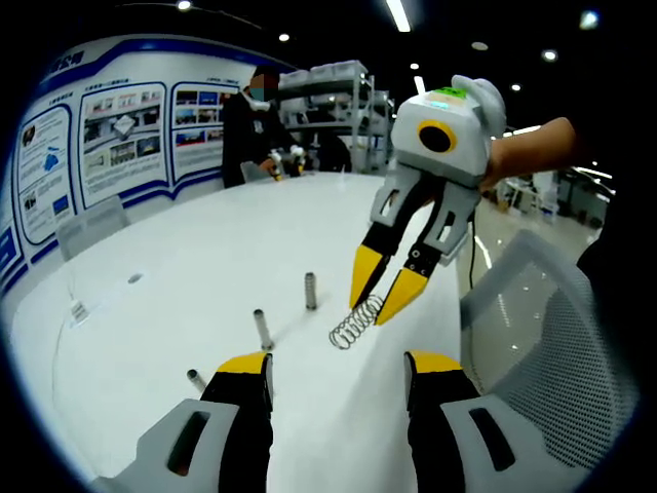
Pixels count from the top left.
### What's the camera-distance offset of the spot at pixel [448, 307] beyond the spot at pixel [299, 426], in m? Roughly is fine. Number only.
0.15

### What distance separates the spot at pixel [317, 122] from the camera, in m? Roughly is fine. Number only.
2.09

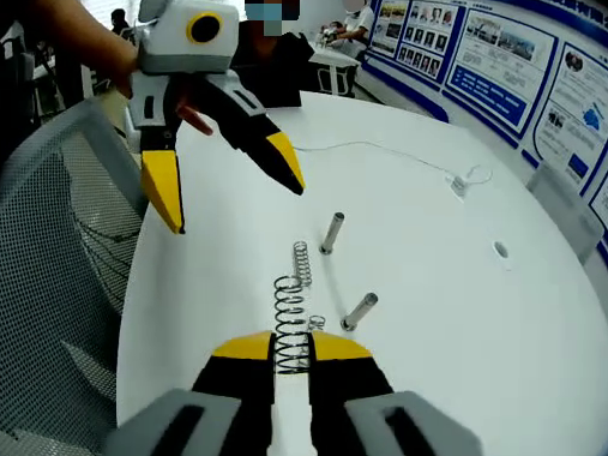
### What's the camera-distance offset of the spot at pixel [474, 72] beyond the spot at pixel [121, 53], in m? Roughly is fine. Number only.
1.62

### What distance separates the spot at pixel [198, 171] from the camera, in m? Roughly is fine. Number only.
0.36

